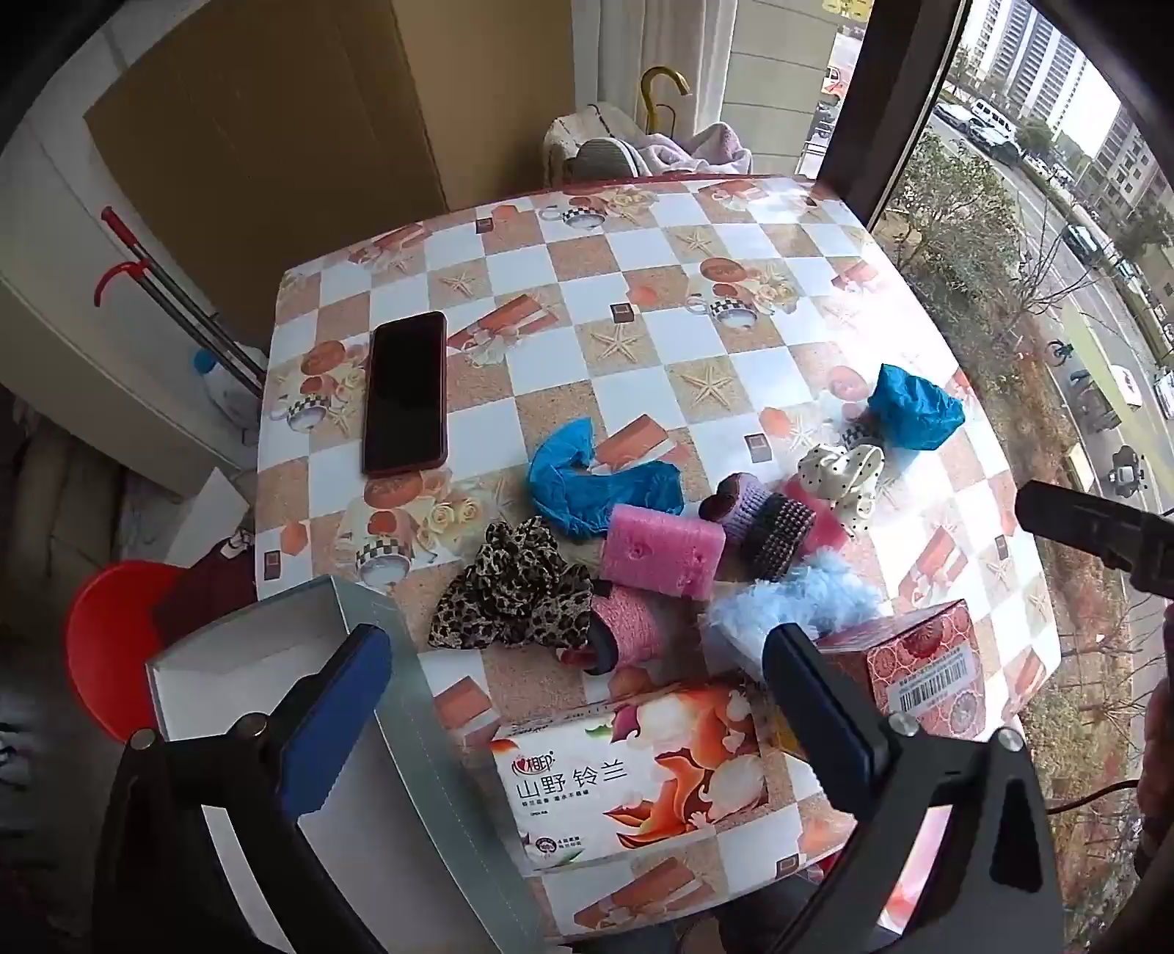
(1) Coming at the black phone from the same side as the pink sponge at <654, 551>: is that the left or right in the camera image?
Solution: right
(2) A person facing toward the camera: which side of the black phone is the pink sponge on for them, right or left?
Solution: left
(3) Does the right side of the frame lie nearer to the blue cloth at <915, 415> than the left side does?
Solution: yes
